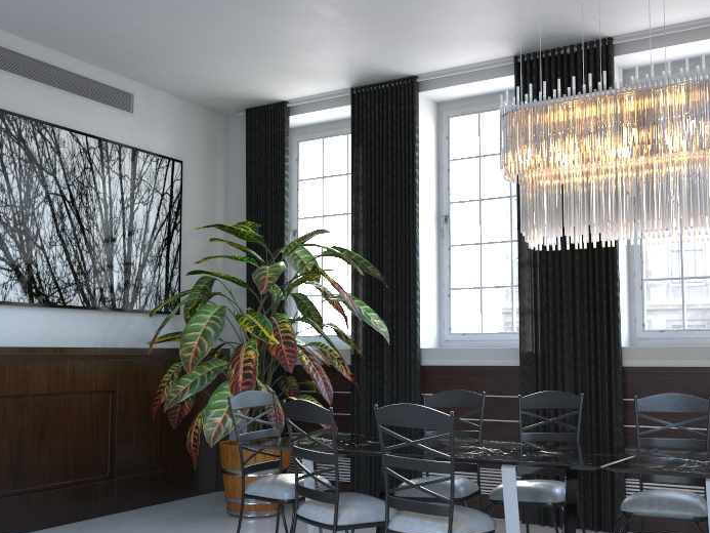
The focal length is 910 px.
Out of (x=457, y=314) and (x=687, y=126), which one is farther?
(x=457, y=314)

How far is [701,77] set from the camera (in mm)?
3901

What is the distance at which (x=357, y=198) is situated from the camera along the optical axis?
284 inches

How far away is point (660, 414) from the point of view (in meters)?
5.81

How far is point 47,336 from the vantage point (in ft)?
20.7

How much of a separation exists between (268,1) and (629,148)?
2.56 meters

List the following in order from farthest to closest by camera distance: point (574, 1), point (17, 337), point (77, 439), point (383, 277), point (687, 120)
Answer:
point (383, 277), point (77, 439), point (17, 337), point (574, 1), point (687, 120)

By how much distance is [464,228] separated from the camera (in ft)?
23.5

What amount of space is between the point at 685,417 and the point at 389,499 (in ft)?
8.49

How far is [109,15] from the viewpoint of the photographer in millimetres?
5828

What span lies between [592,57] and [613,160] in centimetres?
234

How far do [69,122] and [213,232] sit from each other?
5.82 feet

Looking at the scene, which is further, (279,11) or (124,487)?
(124,487)

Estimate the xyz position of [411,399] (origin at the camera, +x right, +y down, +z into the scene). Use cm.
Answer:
(42, 100, 680)

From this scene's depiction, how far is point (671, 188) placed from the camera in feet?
13.8

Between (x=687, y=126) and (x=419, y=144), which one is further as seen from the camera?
(x=419, y=144)

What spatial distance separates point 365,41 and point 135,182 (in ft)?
7.09

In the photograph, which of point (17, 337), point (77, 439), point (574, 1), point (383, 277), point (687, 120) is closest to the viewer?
point (687, 120)

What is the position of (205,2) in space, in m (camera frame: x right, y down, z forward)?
(-0.91, -1.61, 5.59)

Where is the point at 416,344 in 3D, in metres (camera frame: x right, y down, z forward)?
(0.46, 0.59, 6.81)

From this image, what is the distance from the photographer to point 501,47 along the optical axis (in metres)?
6.35

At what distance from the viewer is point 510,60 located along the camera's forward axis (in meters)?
6.55

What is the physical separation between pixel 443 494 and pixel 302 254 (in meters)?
2.97
